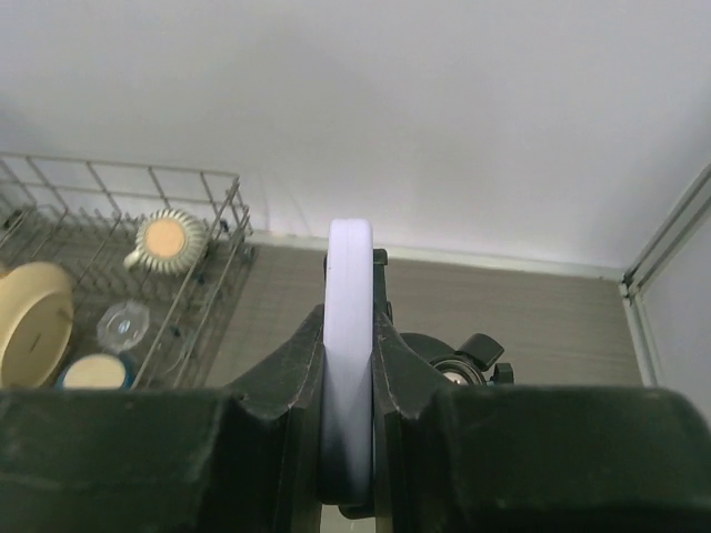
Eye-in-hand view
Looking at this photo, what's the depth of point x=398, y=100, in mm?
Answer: 560 millimetres
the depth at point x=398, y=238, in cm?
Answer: 77 centimetres
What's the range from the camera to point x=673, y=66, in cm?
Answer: 47 centimetres
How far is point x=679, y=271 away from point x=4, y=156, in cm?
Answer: 108 centimetres
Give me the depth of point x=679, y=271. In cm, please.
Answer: 62 centimetres
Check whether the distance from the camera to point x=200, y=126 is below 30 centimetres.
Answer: No
